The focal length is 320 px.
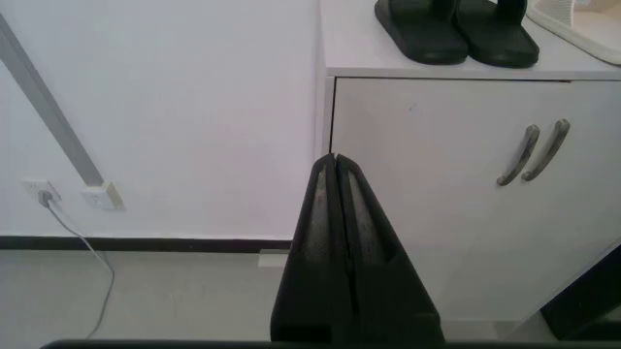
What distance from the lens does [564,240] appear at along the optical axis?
470mm

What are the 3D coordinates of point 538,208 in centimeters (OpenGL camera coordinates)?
(31.1, -3.9, -41.8)

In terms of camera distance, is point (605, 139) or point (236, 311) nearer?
point (605, 139)

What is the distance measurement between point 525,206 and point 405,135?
0.724ft

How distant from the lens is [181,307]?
32.21 inches

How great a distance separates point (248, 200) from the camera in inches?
30.81

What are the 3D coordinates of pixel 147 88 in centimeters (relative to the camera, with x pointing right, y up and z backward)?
(-29.0, 16.7, -57.8)

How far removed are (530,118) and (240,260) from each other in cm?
78.4

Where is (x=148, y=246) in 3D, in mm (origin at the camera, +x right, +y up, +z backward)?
(-447, -190, -900)

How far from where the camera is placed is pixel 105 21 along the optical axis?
50.0 cm

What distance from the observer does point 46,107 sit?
1.931 feet

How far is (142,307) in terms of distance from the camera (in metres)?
0.814

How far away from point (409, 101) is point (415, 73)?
0.093 ft

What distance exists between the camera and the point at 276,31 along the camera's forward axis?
0.513m

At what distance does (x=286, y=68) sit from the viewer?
552 millimetres

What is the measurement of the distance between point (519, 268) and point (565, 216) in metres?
0.132

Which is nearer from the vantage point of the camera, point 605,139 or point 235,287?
point 605,139

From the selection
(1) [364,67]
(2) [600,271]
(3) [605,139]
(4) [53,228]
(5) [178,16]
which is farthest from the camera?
(4) [53,228]

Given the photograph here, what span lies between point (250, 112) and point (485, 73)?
1.399 feet

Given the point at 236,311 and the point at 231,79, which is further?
the point at 236,311

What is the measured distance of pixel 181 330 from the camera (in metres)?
0.783

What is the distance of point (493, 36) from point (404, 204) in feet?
0.678

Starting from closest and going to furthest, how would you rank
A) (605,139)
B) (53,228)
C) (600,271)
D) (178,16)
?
(605,139), (178,16), (600,271), (53,228)
